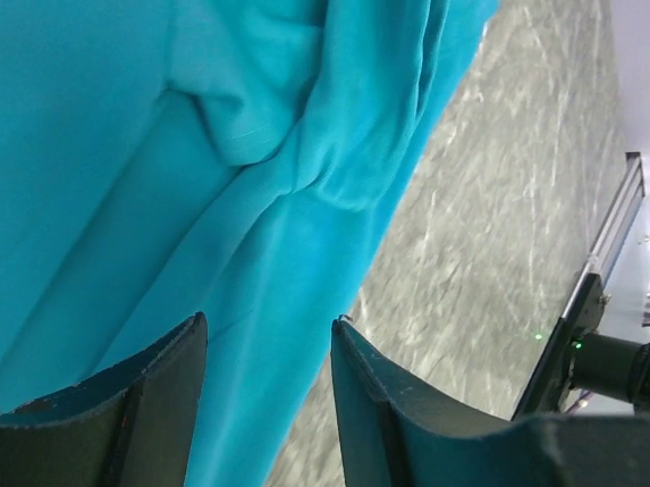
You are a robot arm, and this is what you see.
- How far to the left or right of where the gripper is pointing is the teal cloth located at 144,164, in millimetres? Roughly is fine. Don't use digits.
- left: forty-six millimetres
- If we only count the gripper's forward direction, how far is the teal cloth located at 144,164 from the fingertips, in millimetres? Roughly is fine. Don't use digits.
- fifty-one millimetres
